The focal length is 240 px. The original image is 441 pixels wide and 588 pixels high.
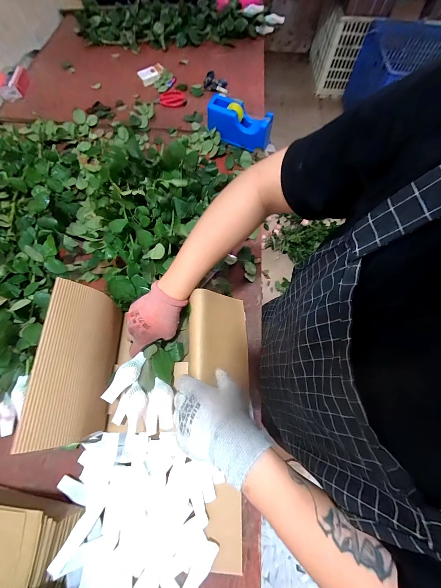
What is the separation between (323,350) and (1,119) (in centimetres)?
127.0

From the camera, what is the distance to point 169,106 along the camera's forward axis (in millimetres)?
906

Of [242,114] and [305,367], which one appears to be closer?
[305,367]

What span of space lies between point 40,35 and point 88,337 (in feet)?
5.195

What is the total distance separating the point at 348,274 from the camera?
19.6 cm

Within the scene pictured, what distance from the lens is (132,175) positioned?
2.254 ft

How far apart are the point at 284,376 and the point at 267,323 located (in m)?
0.300

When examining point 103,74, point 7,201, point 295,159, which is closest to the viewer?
point 295,159

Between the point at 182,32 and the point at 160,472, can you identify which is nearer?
the point at 160,472

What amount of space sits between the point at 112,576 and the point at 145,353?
339mm

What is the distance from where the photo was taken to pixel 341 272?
0.201 metres

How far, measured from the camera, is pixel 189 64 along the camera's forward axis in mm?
1066

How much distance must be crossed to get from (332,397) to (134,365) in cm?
29.9

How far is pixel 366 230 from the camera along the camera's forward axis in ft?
0.599

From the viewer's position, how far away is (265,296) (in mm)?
1509

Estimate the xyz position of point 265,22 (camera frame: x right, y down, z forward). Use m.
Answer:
(0.223, -1.345, 1.179)

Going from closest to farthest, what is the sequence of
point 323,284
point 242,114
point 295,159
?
point 323,284
point 295,159
point 242,114

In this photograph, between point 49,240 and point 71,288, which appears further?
point 49,240

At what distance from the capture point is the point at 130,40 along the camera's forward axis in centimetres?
108.1

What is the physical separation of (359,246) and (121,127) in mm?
912

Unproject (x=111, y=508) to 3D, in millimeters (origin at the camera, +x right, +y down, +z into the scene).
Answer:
(-183, 362, 419)

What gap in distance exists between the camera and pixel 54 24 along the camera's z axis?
1.198 metres

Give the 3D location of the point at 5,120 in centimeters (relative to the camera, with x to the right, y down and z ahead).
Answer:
(-75.6, -61.2, 86.3)
